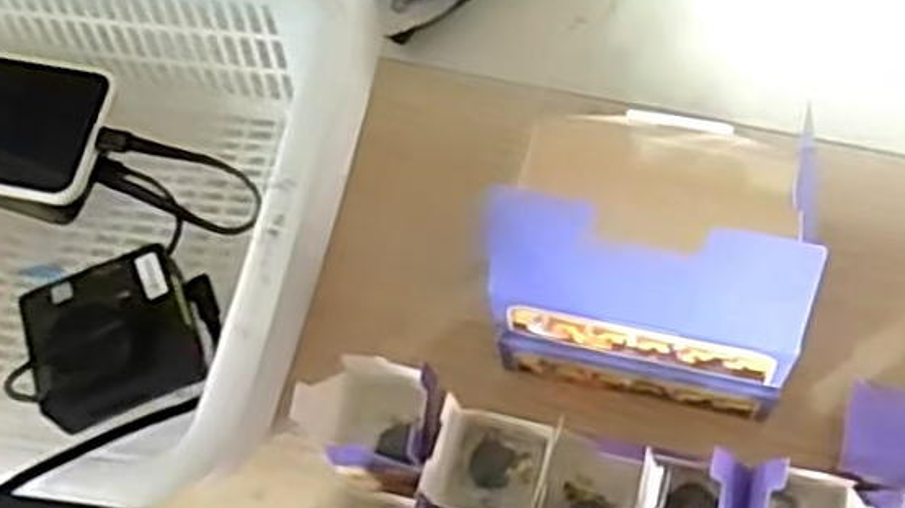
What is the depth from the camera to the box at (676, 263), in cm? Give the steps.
Edge pixels: (485, 263), (826, 263)
Real span parallel to the image plane ≈ 20.9 cm
Span in pixels = 826 − 485 = 341 px
Focal length ≈ 1090 px
Distance = focal length × real span / span in pixels = 1090 × 20.9 / 341 = 66.8 cm
